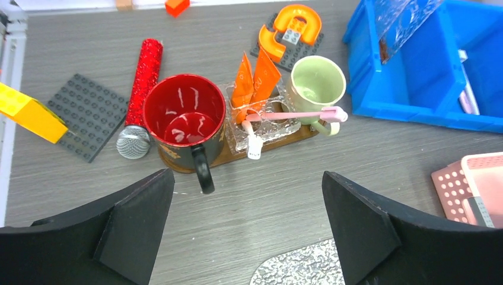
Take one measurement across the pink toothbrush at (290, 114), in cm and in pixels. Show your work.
True size ≈ 13.6 cm
Opposite edges: (250, 114), (347, 114)
Size in pixels = 347 − 250 = 97 px
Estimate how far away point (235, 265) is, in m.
0.39
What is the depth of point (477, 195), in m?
0.39
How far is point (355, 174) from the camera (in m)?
0.47
